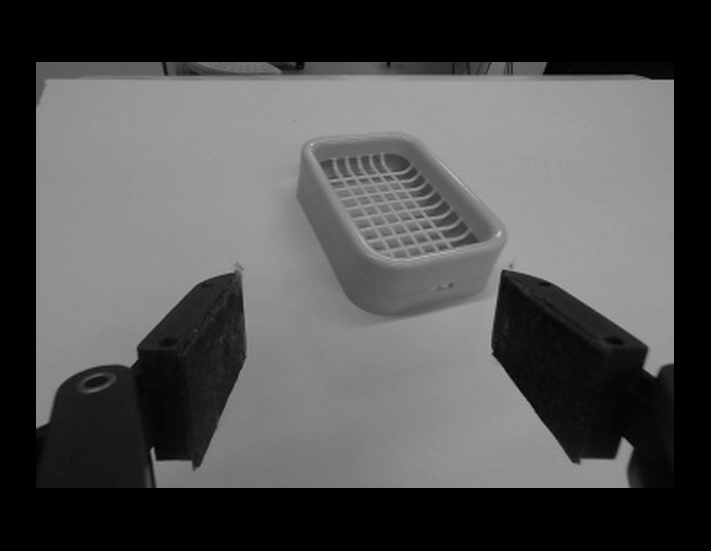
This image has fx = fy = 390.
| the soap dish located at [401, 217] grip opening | 9.0 cm |
